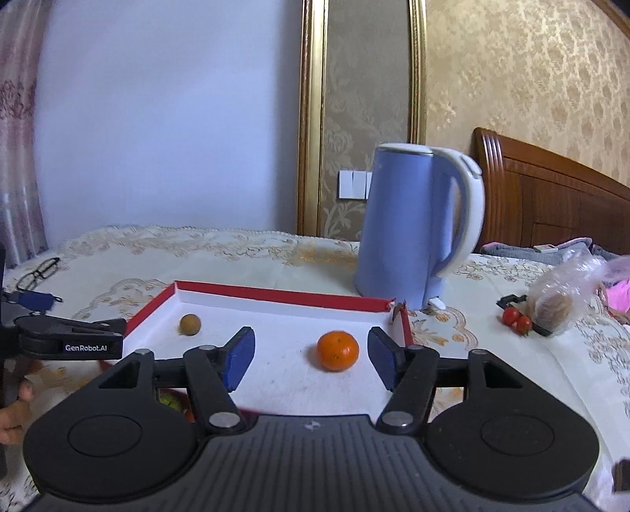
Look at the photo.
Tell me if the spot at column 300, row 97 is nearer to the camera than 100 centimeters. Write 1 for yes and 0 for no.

1

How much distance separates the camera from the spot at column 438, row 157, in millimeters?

311 millimeters

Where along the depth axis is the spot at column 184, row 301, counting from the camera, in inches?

14.8 inches

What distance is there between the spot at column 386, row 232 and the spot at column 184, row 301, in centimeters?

28.3 centimeters

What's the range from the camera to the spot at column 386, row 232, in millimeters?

364 millimeters

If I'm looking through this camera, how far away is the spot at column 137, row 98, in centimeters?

75.5 centimeters

